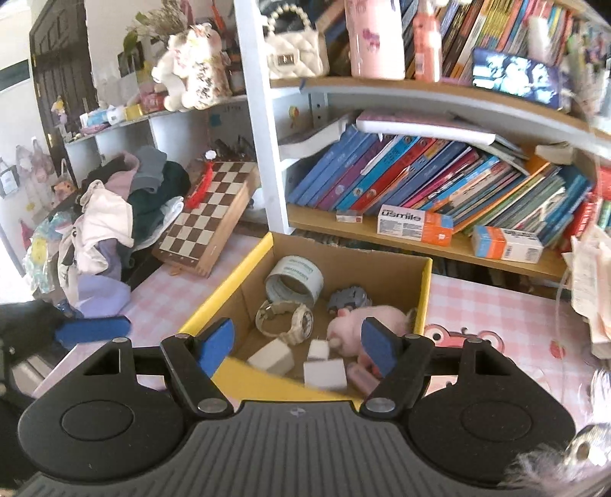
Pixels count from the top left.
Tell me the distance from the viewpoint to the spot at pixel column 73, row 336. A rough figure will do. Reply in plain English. About 145 mm from the camera.
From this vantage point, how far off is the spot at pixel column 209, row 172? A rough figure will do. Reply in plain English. That's 595 mm.
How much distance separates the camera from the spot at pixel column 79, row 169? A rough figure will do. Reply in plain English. Close to 1059 mm.
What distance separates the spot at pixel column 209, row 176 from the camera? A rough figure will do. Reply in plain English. Looks like 598 mm.
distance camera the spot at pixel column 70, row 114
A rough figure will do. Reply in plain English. The depth is 1206 mm.
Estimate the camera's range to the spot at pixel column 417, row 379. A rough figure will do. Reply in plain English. About 66 mm from the camera.
